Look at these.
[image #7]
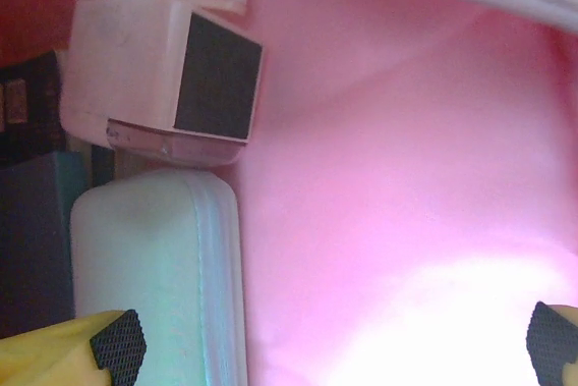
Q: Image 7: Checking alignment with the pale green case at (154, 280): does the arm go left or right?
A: left
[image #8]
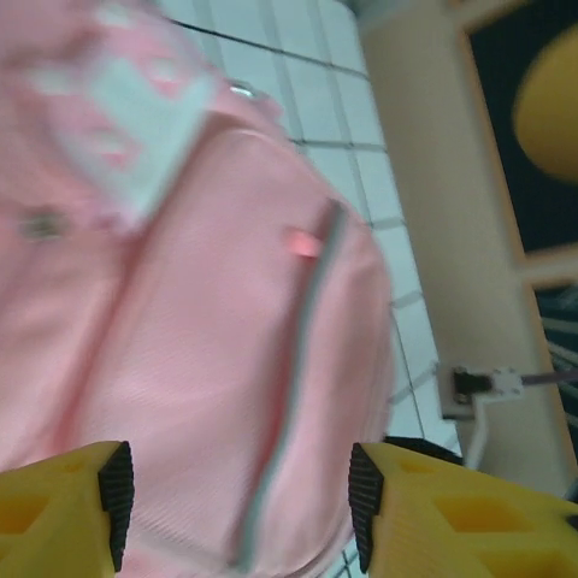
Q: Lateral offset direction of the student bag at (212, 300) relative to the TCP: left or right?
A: left
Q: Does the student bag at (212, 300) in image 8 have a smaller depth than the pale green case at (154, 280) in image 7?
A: No.
